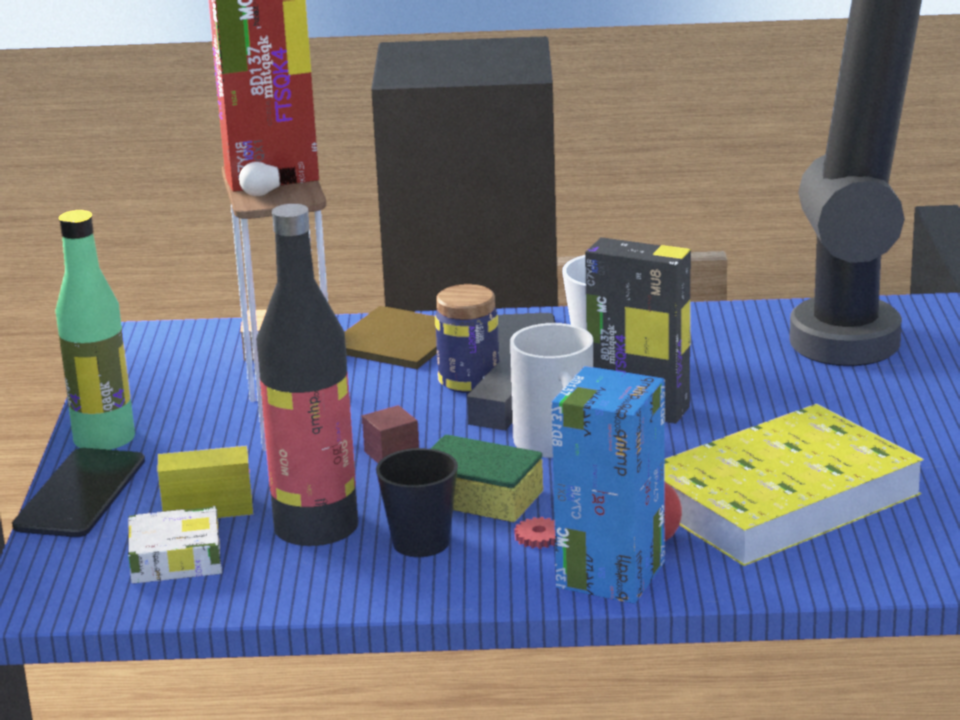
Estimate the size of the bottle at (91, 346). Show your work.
Physical size ~ 23.5 cm
Endpoints: (74, 211), (105, 448)
Size in pixels = sqrt((105 - 74)**2 + (448 - 211)**2) = 239 px
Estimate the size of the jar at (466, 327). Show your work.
Physical size ~ 10.7 cm
Endpoints: (465, 285), (469, 392)
Size in pixels = sqrt((469 - 465)**2 + (392 - 285)**2) = 107 px
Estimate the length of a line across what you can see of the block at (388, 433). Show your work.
Physical size ~ 5.5 cm
Endpoints: (363, 440), (417, 425)
Size in pixels = sqrt((417 - 363)**2 + (440 - 425)**2) = 56 px
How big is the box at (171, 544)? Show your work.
Physical size ~ 7.6 cm
Endpoints: (128, 549), (218, 540)
Size in pixels = sqrt((218 - 128)**2 + (549 - 540)**2) = 90 px
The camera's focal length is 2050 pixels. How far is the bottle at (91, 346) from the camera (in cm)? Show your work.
Distance from the camera = focal length * physical size / size in pixels = 2050 * 23.5 / 239 = 201.6 cm
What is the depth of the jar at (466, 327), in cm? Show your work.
Distance from the camera = focal length * physical size / size in pixels = 2050 * 10.7 / 107 = 205.0 cm
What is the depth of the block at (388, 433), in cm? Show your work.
Distance from the camera = focal length * physical size / size in pixels = 2050 * 5.5 / 56 = 201.3 cm
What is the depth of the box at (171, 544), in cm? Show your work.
Distance from the camera = focal length * physical size / size in pixels = 2050 * 7.6 / 90 = 173.1 cm
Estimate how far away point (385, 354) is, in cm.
213.7
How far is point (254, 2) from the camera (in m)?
1.83
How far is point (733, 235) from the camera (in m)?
4.76
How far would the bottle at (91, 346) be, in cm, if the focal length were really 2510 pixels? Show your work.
Distance from the camera = focal length * physical size / size in pixels = 2510 * 23.5 / 239 = 246.8 cm
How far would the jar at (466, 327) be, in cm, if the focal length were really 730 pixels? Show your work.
Distance from the camera = focal length * physical size / size in pixels = 730 * 10.7 / 107 = 73.0 cm
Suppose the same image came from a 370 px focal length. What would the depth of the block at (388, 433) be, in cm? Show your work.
Distance from the camera = focal length * physical size / size in pixels = 370 * 5.5 / 56 = 36.3 cm
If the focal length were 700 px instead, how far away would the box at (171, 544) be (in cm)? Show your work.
Distance from the camera = focal length * physical size / size in pixels = 700 * 7.6 / 90 = 59.1 cm
